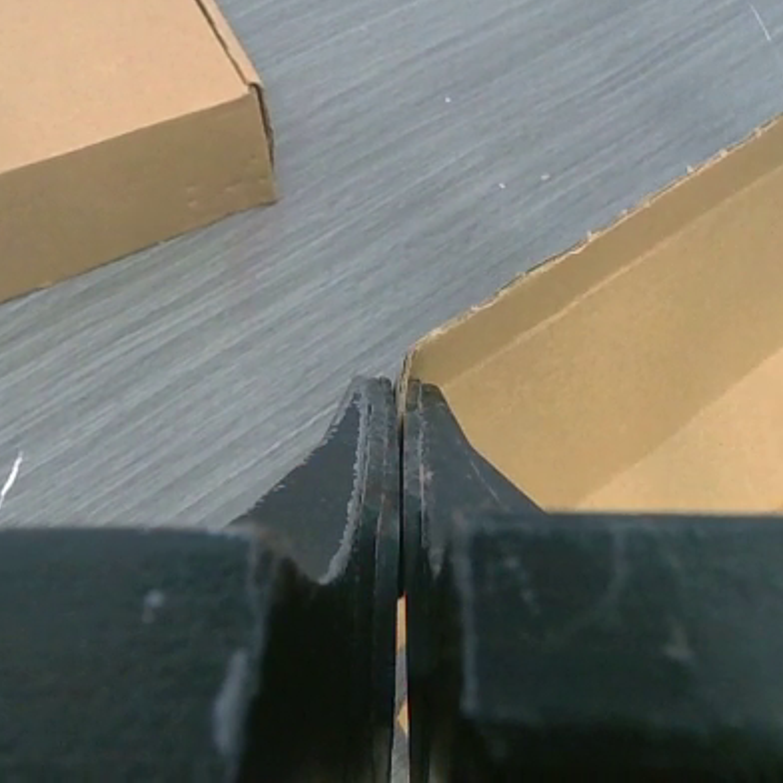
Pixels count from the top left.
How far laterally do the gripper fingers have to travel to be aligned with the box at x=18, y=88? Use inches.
left 5.6
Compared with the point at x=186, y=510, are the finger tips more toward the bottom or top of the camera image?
top
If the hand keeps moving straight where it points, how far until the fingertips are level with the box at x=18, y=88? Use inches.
6.5
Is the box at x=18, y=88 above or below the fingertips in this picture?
above
